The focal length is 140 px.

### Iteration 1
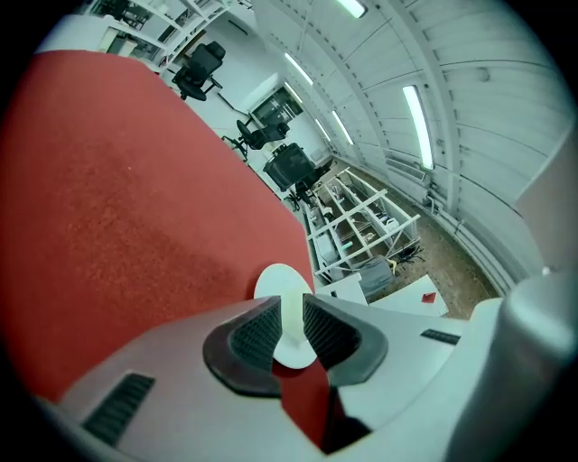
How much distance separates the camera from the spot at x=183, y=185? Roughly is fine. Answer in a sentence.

That's 6 inches.

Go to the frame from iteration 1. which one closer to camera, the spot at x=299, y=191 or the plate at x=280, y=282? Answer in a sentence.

The plate at x=280, y=282 is in front.


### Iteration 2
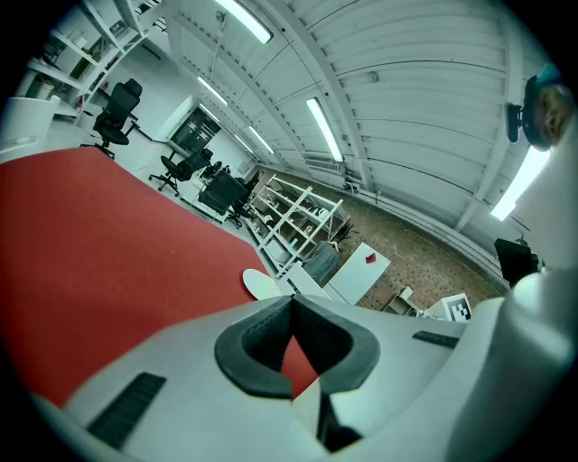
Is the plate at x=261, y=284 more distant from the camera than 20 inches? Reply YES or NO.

NO

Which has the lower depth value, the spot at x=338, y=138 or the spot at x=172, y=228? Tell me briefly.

The spot at x=172, y=228, I think.

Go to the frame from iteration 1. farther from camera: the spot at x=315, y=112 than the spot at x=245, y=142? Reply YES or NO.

YES

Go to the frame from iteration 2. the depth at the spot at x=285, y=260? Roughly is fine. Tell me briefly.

Looks like 110 inches.

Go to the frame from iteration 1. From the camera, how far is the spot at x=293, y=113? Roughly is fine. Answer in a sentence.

It's roughly 155 inches from the lens.

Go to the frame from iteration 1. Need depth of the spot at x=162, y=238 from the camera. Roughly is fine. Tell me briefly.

Estimated at 4 inches.

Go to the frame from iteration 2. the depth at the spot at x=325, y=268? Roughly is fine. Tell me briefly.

Roughly 87 inches from the viewpoint.

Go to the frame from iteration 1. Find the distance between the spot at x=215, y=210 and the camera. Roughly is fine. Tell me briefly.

7 inches from the camera.

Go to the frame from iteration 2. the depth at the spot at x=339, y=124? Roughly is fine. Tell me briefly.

Close to 75 inches.

